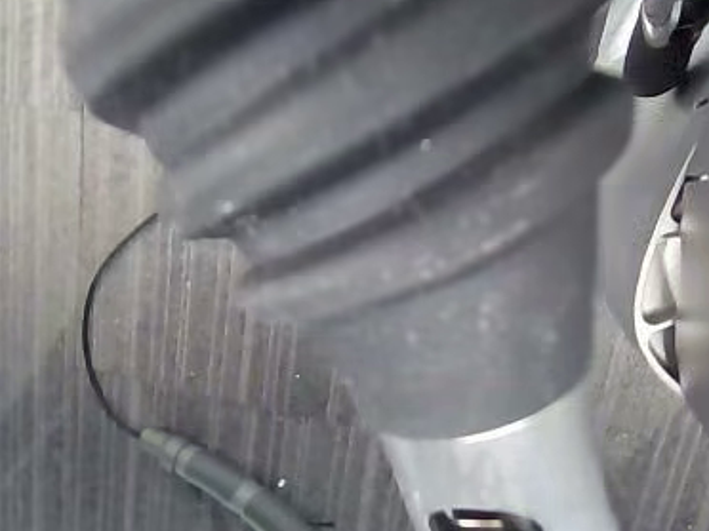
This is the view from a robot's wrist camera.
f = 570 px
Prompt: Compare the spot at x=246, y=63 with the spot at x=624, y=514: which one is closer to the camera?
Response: Looks like the spot at x=246, y=63.

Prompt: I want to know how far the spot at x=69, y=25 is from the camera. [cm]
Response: I'd say 7.0 cm.

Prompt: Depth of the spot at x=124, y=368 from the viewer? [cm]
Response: That's 70.1 cm.

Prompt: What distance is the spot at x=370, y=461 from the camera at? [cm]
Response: 67.0 cm from the camera.

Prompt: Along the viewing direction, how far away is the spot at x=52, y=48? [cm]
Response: It's roughly 66.9 cm from the lens.

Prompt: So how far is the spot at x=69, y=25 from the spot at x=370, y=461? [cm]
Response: Straight line: 65.7 cm.

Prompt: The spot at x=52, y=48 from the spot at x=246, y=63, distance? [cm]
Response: Just about 72.6 cm.

